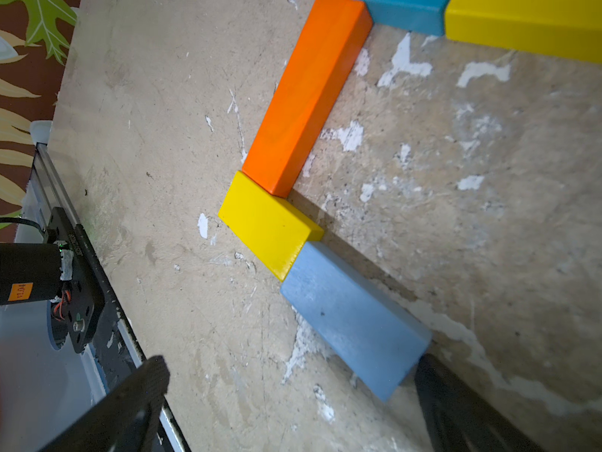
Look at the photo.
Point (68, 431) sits 60 mm from the camera.
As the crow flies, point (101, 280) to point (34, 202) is 324 mm.
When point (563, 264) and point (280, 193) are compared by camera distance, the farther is point (280, 193).
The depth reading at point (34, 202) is 432 mm.
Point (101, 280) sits 267 mm from the camera.
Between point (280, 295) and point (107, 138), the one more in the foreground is point (280, 295).
